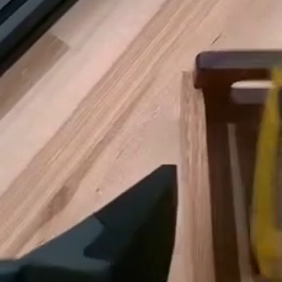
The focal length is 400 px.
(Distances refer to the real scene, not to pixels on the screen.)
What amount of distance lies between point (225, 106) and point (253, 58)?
0.036 metres

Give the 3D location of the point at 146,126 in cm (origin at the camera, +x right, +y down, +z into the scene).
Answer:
(0.4, -0.7, 20.1)

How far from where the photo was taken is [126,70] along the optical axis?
211 mm

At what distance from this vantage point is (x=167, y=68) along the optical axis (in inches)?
8.27

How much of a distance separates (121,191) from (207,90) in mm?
66

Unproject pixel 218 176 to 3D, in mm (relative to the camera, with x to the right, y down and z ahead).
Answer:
(36, 16, 180)

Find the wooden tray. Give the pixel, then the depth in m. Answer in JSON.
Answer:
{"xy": [275, 75], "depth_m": 0.141}

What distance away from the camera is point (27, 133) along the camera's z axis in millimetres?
205

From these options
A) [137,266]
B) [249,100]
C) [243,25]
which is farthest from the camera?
[243,25]

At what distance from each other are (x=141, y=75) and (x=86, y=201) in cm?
6.9

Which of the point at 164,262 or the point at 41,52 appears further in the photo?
the point at 41,52

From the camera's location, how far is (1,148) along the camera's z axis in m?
0.204

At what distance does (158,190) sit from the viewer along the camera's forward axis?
0.089 m

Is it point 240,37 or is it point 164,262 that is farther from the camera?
point 240,37

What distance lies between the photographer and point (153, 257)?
81 millimetres

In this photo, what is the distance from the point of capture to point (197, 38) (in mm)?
214

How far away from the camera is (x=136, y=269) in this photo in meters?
0.071

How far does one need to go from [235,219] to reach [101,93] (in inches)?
3.62
